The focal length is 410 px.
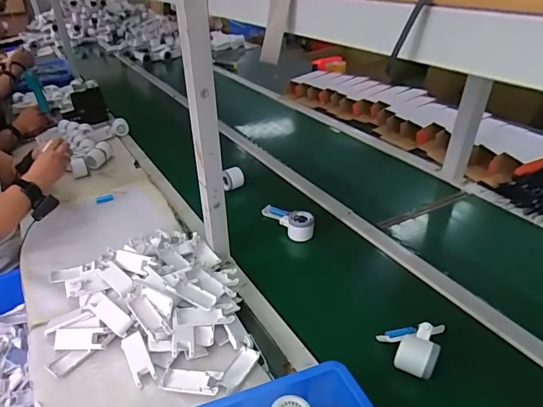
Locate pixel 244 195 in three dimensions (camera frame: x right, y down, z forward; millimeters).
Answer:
(-80, -18, 1165)

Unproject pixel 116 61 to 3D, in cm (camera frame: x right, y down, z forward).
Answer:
(-101.0, -91.0, 265.0)

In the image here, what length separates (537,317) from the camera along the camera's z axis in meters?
0.806

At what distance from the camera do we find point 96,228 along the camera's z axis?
3.372ft

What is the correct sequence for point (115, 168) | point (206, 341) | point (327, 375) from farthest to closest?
point (115, 168), point (206, 341), point (327, 375)

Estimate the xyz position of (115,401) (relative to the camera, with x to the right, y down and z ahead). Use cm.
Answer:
(-24.8, 31.8, 59.1)

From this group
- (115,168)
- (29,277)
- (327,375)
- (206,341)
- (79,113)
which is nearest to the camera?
(327,375)

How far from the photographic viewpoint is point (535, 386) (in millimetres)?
704

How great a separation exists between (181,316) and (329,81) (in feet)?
4.804

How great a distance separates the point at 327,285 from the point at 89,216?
66.2 centimetres

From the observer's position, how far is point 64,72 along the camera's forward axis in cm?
216.3

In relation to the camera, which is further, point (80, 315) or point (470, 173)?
point (470, 173)

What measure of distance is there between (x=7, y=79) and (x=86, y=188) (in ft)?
3.967

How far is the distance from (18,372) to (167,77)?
198.9 cm

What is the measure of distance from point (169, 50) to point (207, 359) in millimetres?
2215

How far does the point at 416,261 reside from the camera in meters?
0.918

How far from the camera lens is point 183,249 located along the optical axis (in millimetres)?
865

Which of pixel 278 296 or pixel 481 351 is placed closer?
pixel 481 351

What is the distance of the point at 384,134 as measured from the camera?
151.3 centimetres

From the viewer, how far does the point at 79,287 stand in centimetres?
74.0

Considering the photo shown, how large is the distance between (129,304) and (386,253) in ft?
1.834

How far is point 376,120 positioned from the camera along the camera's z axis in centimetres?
155.4
